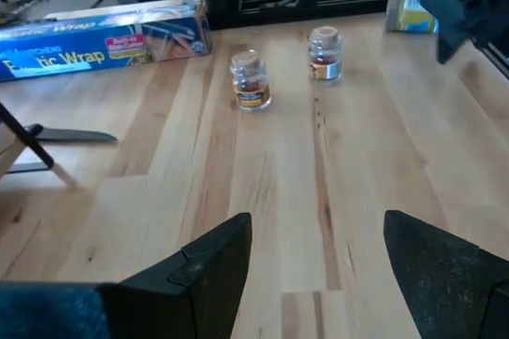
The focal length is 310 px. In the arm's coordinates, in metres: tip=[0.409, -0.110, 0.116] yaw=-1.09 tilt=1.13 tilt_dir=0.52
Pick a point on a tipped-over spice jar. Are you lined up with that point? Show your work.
Tipped-over spice jar: at (248, 67)
Spot straight below the gripper: (317, 333)
Gap right in the image ≈ -0.056 m
Gap up in the image ≈ 0.240 m
Image right, in the arm's axes = (cos(yaw), sin(yaw)) = (cos(-1.09), sin(-1.09)) = (0.462, -0.887)
Image up, in the arm's axes = (-sin(yaw), cos(yaw)) = (0.887, 0.462)
Move = gap right * image right + gap up * image up = -0.056 * (0.462, -0.887) + 0.240 * (0.887, 0.462) = (0.187, 0.161) m
Goal = tip + move = (0.409, -0.110) + (0.187, 0.161) = (0.596, 0.051) m
Length of the move = sqrt(0.187^2 + 0.161^2) = 0.247 m
Lined up (within 0.02 m)? 0.247 >= 0.02, so no
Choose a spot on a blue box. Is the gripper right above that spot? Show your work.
Blue box: at (162, 33)
Spot straight below the gripper: (317, 333)
Gap right in the image ≈ -0.194 m
Gap up in the image ≈ 0.380 m
Image right, in the arm's axes = (cos(yaw), sin(yaw)) = (cos(-1.09), sin(-1.09)) = (0.462, -0.887)
Image up, in the arm's axes = (-sin(yaw), cos(yaw)) = (0.887, 0.462)
Move = gap right * image right + gap up * image up = -0.194 * (0.462, -0.887) + 0.380 * (0.887, 0.462) = (0.247, 0.348) m
Goal = tip + move = (0.409, -0.110) + (0.247, 0.348) = (0.656, 0.238) m
Length of the move = sqrt(0.247^2 + 0.348^2) = 0.427 m
Lined up (within 0.02 m)? 0.427 >= 0.02, so no
